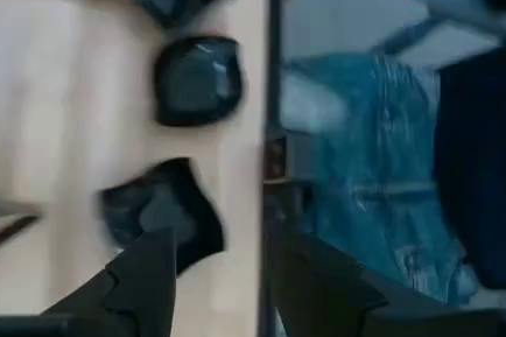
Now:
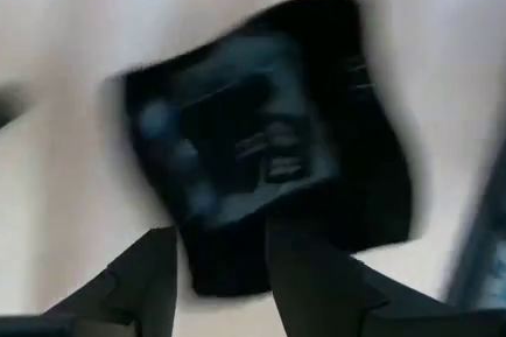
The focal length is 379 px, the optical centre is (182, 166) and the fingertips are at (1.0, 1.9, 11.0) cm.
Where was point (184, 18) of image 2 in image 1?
[122, 161]
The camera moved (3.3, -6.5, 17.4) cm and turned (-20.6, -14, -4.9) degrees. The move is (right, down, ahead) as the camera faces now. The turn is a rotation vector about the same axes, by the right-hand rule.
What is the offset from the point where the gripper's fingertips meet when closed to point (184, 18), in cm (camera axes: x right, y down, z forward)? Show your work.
Same point in image 1: (122, 161)
Lens distortion: small
With the camera's turn undone = (122, 161) rotated by (20.6, 14, 4.9) degrees = (222, 16)
Shift in x = 222 - 184 = 38 px
Pixels from centre = 222 - 182 = 40 px
Depth = (focal length * move right - pixels from centre * move ahead) / shift = (379 * 3.3 - 40 * 17.4) / 38 = (1250.7 - 696) / 38 = 554.7 / 38 = 14.6 cm
Right of the camera = (x - centre x) * depth / focal length = (184 - 182) * 14.6 / 379 = 0.1 cm
Down from the camera = (y - centre y) * depth / focal length = (18 - 166) * 14.6 / 379 = -5.7 cm
From the fingertips = (right, down, depth) - fingertips = (0.1, -5.7, 14.6) - (1.0, 1.9, 11.0) = (-0.9, -7.6, 3.6) cm
Between the fingers? no
